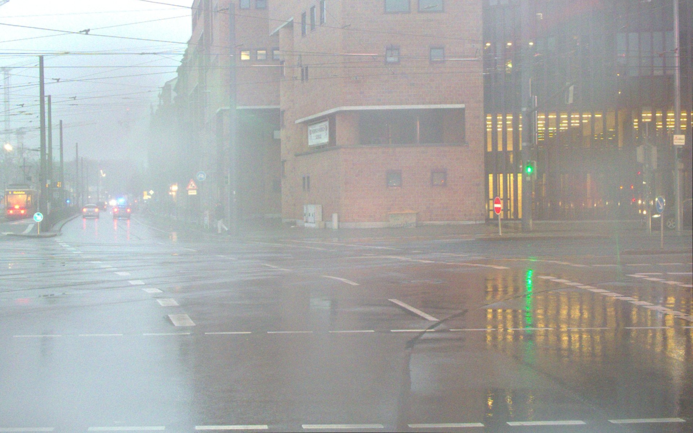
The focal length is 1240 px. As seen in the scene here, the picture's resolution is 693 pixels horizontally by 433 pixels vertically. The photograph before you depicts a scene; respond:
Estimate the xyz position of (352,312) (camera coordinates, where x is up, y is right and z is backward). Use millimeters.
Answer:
(-5514, 476, -68447)

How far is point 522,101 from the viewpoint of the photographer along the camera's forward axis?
66195 millimetres

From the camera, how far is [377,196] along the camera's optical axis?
66.7 m

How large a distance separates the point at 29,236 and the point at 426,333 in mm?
45488

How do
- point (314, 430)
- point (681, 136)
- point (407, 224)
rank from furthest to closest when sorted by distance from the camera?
point (407, 224)
point (681, 136)
point (314, 430)

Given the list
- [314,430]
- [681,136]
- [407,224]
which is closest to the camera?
[314,430]

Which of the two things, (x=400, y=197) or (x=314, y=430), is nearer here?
(x=314, y=430)

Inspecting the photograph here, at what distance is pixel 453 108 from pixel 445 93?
94cm

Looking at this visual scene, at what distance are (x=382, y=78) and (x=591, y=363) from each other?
2806 cm

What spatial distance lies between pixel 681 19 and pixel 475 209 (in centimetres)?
2602

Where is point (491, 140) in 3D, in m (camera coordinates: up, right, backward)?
(3.83, 7.90, -66.33)

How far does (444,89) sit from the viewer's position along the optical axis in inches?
2615

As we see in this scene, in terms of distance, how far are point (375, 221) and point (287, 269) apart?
128 feet

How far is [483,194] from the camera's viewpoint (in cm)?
6638

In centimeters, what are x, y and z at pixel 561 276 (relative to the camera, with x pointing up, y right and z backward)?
(-120, 403, -2297)

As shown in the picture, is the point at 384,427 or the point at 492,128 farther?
the point at 492,128

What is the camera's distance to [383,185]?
66.7 m

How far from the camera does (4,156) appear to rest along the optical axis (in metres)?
56.7

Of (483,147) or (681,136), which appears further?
(483,147)

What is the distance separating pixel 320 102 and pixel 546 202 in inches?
651

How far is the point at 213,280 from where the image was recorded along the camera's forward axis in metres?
79.1

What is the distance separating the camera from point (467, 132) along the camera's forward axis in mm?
68297

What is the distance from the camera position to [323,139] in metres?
74.2
